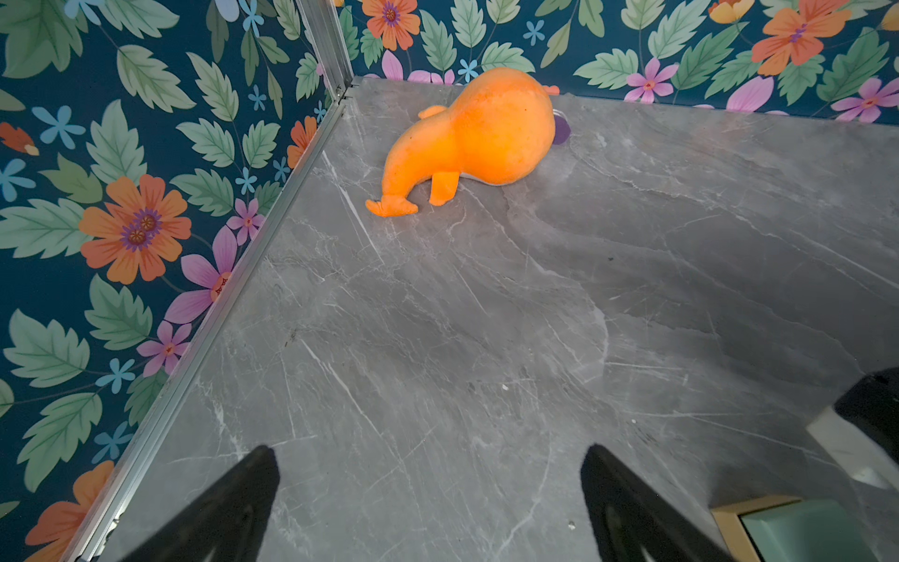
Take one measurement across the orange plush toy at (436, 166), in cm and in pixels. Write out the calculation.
Physical size ≈ 22.6 cm
Edges: (368, 209), (548, 97)
Apparent size = √((548 - 368)² + (209 - 97)²) = 212 px
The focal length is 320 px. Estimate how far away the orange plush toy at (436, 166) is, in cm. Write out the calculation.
Depth = focal length · physical size / apparent size = 320 · 22.6 / 212 = 34.1 cm
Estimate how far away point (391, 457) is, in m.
0.269
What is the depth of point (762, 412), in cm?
25.9
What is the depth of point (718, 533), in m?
0.229
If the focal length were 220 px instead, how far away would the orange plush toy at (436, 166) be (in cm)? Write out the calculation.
Depth = focal length · physical size / apparent size = 220 · 22.6 / 212 = 23.5 cm
